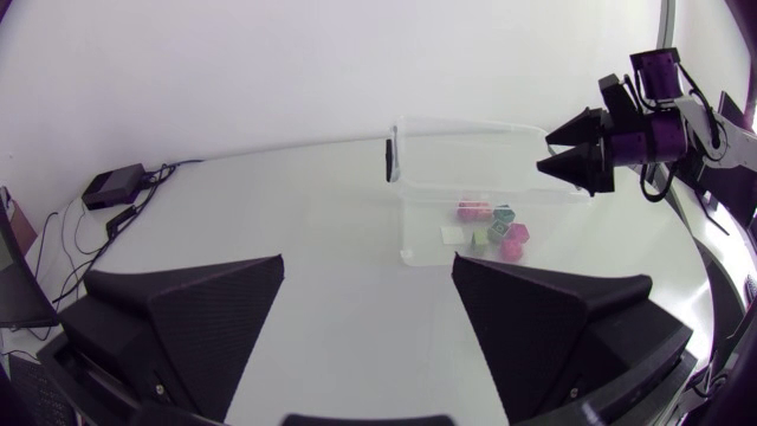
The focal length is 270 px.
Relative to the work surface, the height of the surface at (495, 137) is 0.153 m.
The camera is 0.352 m above the work surface.
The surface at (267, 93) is 0.156 m above the work surface.
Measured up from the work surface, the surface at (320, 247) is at 0.000 m.
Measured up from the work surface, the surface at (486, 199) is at 0.167 m.
